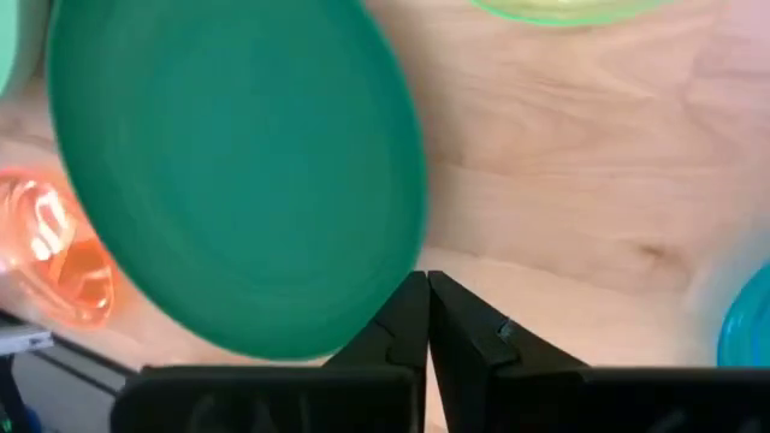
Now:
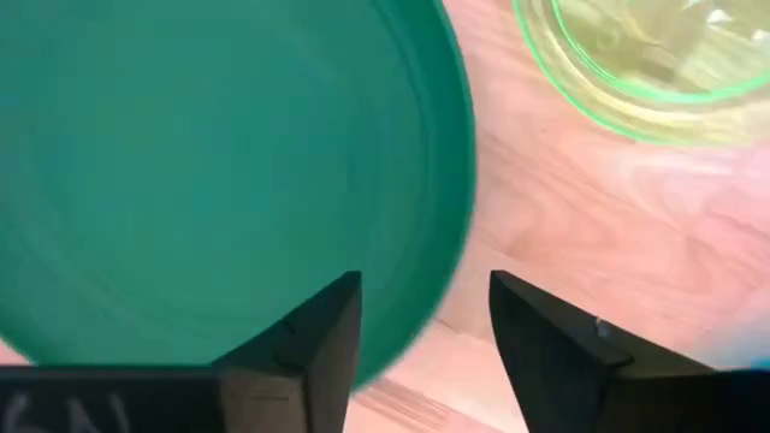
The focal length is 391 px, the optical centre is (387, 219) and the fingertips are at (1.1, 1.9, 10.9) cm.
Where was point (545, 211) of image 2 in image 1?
[522, 123]
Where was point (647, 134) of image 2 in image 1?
[595, 15]
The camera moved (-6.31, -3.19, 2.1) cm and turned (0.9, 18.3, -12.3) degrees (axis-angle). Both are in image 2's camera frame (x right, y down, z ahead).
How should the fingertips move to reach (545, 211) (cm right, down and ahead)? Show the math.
Match in image 1: (522, 123)
Lens distortion: small
With the camera's turn undone = (522, 123) rotated by (-0.9, -18.3, 12.3) degrees = (408, 151)
Shift in x = 408 - 545 = -137 px
Pixels from centre = 408 - 387 = 21 px
Depth = (focal length * move right - pixels from centre * move ahead) / shift = (391 * (-6.31) - 21 * 2.1) / (-137) = (-2467.21 - 44.1) / (-137) = -2511.31 / (-137) = 18.3 cm
Right of the camera = (x - centre x) * depth / focal length = (545 - 387) * 18.3 / 391 = 7.4 cm
Down from the camera = (y - centre y) * depth / focal length = (211 - 219) * 18.3 / 391 = -0.4 cm
Offset = (right, down, depth) - fingertips = (7.4, -0.4, 18.3) - (1.1, 1.9, 10.9) = (6.3, -2.3, 7.4) cm
Between the fingers? no
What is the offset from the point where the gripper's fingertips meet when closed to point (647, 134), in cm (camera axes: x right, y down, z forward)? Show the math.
Match in image 1: (595, 15)
Lens distortion: small
With the camera's turn undone = (595, 15) rotated by (-0.9, -18.3, 12.3) degrees = (486, 76)
Shift in x = 486 - 647 = -161 px
Pixels from centre = 486 - 387 = 99 px
Depth = (focal length * move right - pixels from centre * move ahead) / shift = (391 * (-6.31) - 99 * 2.1) / (-161) = (-2467.21 - 207.9) / (-161) = -2675.11 / (-161) = 16.6 cm
Right of the camera: about 11.2 cm
Down from the camera: about -3.7 cm
Offset = (right, down, depth) - fingertips = (11.2, -3.7, 16.6) - (1.1, 1.9, 10.9) = (10.1, -5.6, 5.7) cm
Between the fingers? no
